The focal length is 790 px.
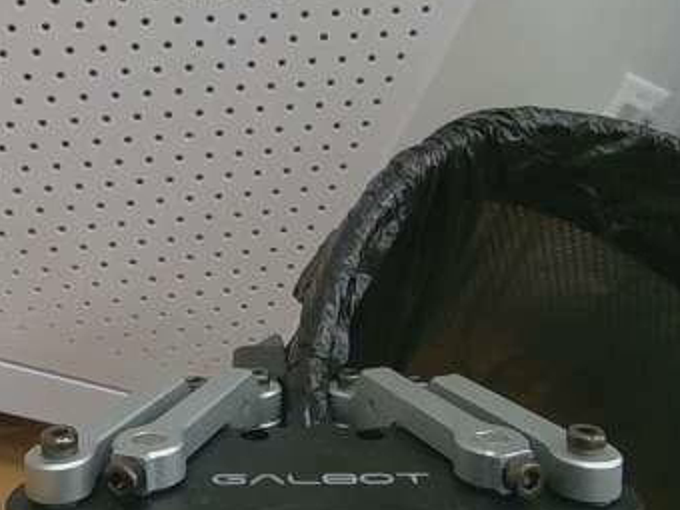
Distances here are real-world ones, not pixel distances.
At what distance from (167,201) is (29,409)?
0.613 ft

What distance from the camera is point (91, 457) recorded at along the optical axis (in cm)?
13.6

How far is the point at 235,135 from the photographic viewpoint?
47.8cm

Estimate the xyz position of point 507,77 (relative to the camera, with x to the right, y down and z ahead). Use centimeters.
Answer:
(22.8, -24.6, 109.0)

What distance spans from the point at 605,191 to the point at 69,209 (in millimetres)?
327

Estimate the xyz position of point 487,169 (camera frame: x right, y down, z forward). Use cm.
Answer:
(4.6, -2.8, 25.4)

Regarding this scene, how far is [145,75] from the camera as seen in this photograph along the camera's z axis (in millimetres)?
445

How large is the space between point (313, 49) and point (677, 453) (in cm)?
28.7

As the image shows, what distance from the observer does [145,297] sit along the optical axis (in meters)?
0.522

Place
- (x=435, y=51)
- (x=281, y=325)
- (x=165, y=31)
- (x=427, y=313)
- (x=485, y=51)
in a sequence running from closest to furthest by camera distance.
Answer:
(x=427, y=313), (x=165, y=31), (x=435, y=51), (x=281, y=325), (x=485, y=51)

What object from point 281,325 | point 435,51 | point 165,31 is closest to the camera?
point 165,31

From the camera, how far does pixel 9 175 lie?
0.455m

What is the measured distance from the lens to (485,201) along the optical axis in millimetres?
264

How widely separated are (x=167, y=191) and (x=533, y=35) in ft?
2.410

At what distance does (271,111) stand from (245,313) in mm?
149

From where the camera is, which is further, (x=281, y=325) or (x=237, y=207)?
(x=281, y=325)

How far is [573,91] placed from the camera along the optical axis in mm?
1124

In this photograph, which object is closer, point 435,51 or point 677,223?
point 677,223

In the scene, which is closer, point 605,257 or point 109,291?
point 605,257

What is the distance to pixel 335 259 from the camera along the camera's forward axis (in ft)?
0.647

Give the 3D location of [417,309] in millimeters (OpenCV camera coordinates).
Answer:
(25, 17, 267)

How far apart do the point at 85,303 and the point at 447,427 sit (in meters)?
0.412

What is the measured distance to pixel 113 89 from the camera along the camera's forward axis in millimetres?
444
